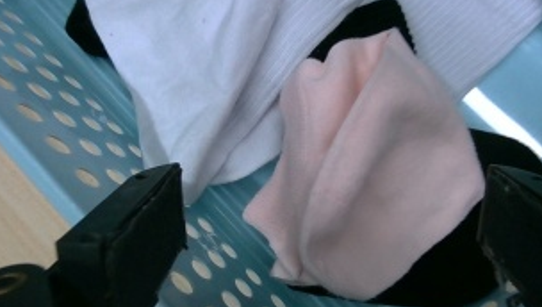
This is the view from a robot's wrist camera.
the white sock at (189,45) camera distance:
164 mm.
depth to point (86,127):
156 mm.
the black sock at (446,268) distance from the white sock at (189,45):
140 mm.
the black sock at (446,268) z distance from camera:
154 mm.
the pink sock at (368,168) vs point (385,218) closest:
The pink sock at (368,168).
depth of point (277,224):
138 mm.
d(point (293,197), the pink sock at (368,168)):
28 mm.
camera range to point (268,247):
184 mm.
